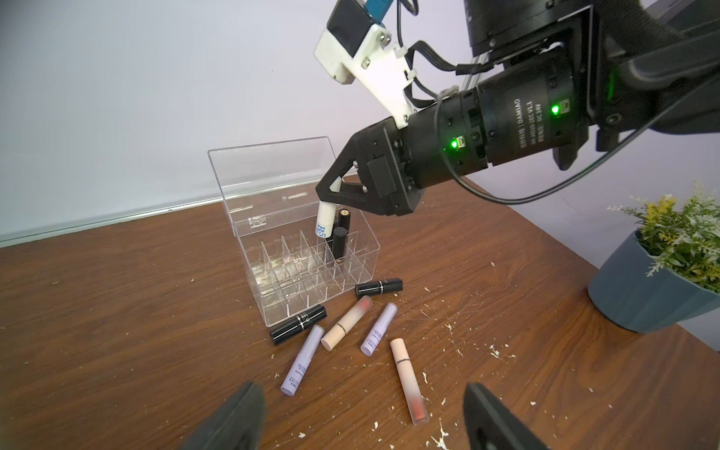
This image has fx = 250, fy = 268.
[request] Sweeping the lilac tube seen at (x=303, y=358) farther from the peach-beige tube seen at (x=418, y=413): fingers go on which side of the lilac tube seen at (x=303, y=358), right or left, in the camera view?
[reply] right
[request] If the robot clears objects from right to left in the image, which does it pick first, the lilac tube seen at (x=303, y=358) or the peach-beige tube seen at (x=418, y=413)?
[reply] the peach-beige tube
